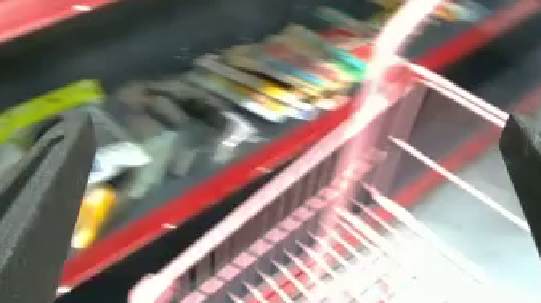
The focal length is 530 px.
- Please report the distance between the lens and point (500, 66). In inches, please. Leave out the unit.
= 65.7
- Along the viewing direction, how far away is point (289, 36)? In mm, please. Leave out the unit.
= 1186
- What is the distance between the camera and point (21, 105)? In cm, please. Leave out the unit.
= 92.0
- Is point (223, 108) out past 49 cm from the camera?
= yes
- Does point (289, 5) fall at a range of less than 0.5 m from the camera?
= no
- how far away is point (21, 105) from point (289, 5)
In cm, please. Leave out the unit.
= 62.9
